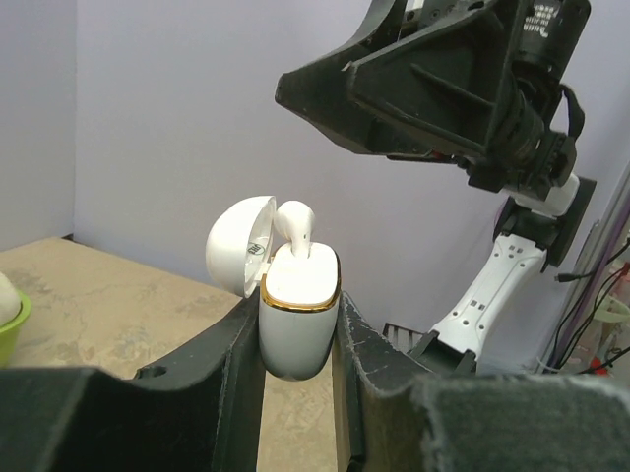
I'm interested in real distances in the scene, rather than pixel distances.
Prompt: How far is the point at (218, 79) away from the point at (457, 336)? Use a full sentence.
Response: The vector from the point at (218, 79) to the point at (457, 336) has a length of 24 inches.

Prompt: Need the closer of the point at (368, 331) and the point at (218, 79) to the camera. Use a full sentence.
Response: When the point at (368, 331) and the point at (218, 79) are compared by distance to the camera, the closer is the point at (368, 331).

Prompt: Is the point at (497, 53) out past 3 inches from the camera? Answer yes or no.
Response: yes

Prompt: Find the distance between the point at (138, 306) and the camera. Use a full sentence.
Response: The camera sees the point at (138, 306) at a depth of 26 inches.

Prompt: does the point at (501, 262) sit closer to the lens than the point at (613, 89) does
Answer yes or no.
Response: yes

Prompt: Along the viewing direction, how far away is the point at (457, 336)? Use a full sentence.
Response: Looking through the camera, the point at (457, 336) is about 18 inches away.

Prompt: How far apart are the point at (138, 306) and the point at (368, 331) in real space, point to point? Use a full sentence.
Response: The Euclidean distance from the point at (138, 306) to the point at (368, 331) measures 25 inches.

